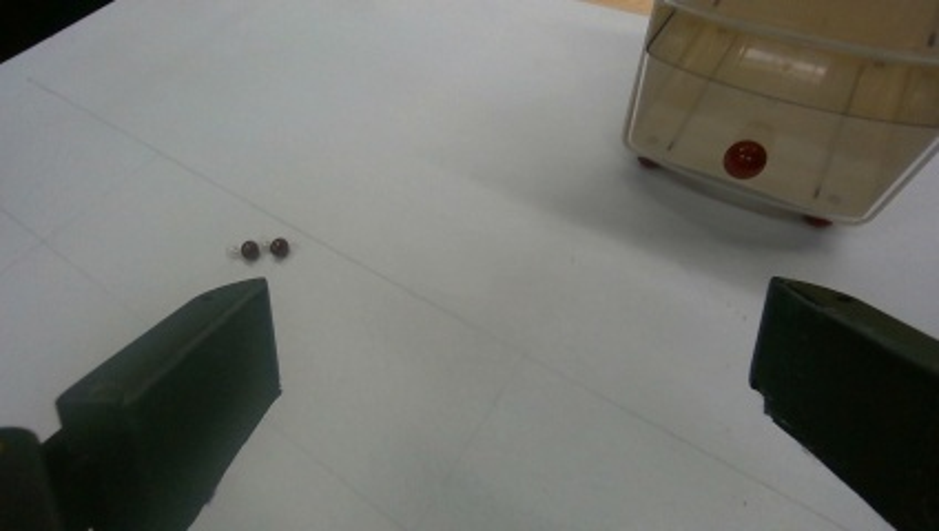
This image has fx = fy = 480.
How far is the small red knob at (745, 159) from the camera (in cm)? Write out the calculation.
Actual size ≈ 1.7 cm
Endpoints: (745, 140), (745, 178)
Size in pixels = 178 - 140 = 38 px
Depth = focal length · actual size / size in pixels = 480 · 1.7 / 38 = 21.5 cm
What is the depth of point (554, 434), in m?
0.212
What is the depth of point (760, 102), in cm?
20.3
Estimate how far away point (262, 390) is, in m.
0.083
